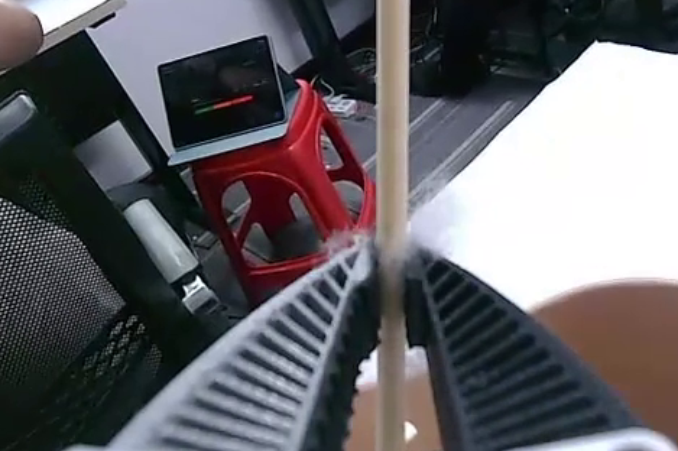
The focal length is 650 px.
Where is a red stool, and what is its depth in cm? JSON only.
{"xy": [279, 169], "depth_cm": 125.5}
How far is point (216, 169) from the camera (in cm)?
125.3
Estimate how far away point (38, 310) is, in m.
0.54
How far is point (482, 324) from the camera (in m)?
0.10
